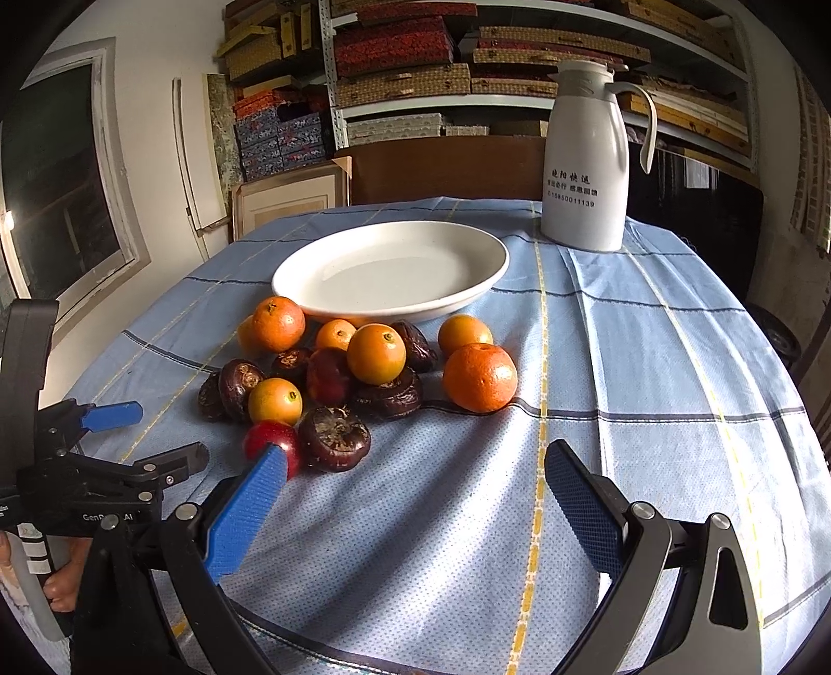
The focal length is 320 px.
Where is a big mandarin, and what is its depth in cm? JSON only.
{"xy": [480, 373], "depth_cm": 18.5}
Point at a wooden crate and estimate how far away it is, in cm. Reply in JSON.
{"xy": [434, 80], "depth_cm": 86.9}
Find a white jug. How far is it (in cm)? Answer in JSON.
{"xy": [587, 148], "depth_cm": 32.4}
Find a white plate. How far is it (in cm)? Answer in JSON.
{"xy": [414, 270], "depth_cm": 36.1}
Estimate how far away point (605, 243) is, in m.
0.394
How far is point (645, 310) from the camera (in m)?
0.276
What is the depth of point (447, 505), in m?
0.152
